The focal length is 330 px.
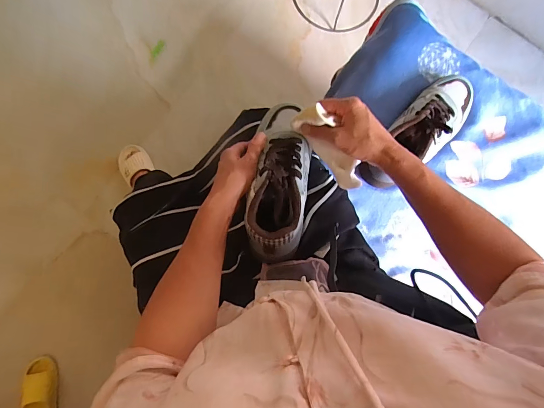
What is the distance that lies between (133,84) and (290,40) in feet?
2.02

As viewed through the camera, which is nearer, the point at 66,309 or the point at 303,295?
the point at 303,295

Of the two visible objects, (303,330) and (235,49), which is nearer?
(303,330)

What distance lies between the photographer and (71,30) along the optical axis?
3.980 ft

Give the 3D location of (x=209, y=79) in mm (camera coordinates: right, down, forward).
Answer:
(-235, -469, 1237)

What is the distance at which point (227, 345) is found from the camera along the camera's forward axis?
32.1cm

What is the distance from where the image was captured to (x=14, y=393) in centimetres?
112.9

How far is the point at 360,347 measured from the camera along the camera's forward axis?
270 mm

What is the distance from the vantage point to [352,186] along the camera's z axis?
1.623 feet

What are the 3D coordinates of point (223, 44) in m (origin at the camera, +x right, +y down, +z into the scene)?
(-0.180, -0.594, 1.225)

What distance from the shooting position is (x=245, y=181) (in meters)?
0.48

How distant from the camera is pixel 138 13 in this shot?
48.45 inches

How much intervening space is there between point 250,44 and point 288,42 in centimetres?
15.0

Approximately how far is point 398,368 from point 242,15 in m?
1.27

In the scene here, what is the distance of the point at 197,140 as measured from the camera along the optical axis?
1253mm

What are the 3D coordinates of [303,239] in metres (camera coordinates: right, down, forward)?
(0.050, 0.057, 0.521)

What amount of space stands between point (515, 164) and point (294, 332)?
2.003 ft

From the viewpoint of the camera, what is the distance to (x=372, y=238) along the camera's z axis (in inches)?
24.98

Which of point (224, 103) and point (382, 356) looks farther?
point (224, 103)

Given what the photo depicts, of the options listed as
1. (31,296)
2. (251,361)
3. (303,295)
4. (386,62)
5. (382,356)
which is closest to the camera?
(382,356)

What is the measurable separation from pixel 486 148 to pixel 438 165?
10.1 centimetres

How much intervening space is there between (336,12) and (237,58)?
41.7 cm

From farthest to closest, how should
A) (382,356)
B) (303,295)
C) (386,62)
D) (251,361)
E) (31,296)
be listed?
(31,296), (386,62), (303,295), (251,361), (382,356)
